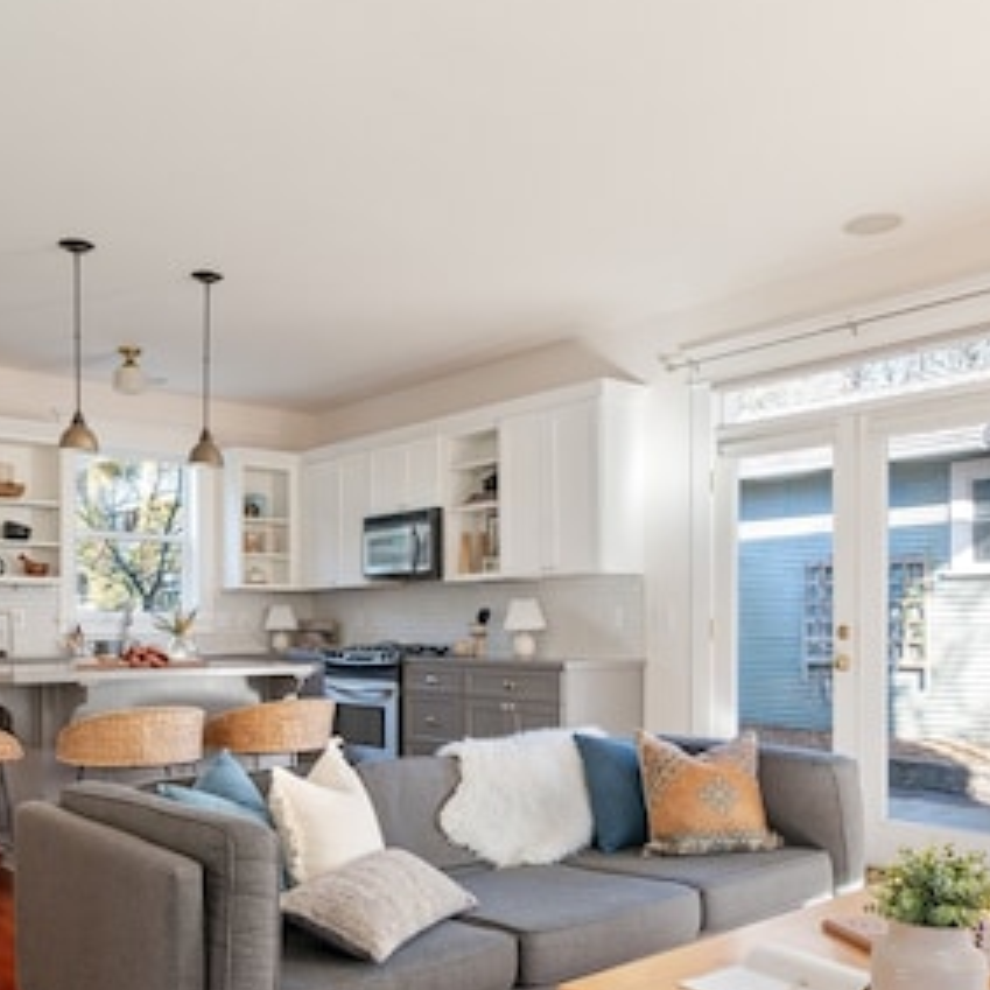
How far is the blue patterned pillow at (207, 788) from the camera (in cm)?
275.4
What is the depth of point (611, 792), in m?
3.469
